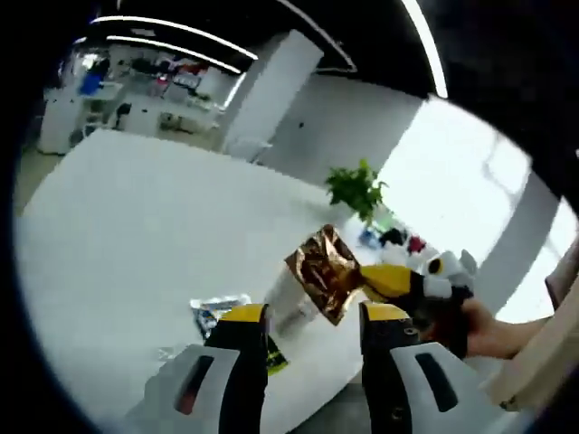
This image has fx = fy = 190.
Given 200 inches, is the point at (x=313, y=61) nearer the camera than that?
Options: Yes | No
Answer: Yes
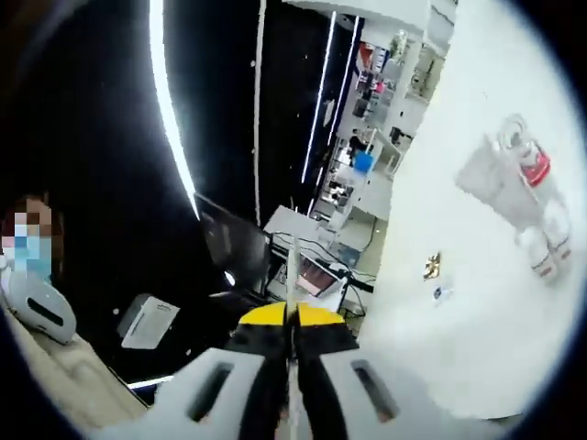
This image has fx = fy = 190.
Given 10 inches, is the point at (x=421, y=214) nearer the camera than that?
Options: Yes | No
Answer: No
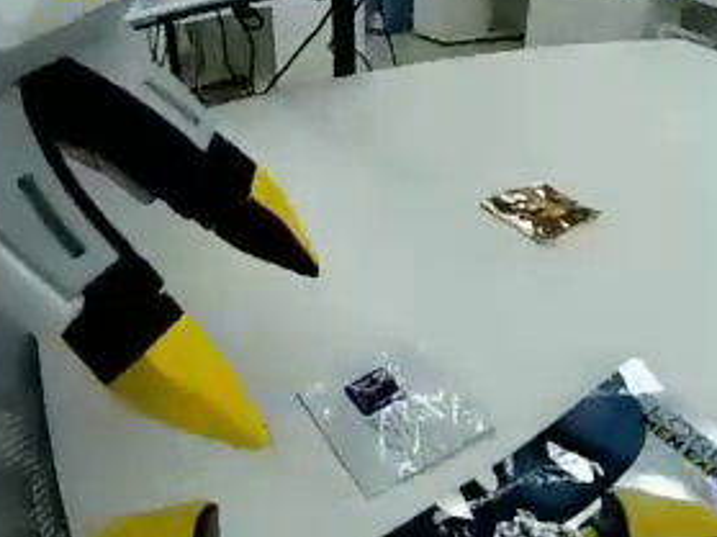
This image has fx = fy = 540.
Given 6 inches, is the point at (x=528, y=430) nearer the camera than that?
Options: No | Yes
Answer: No
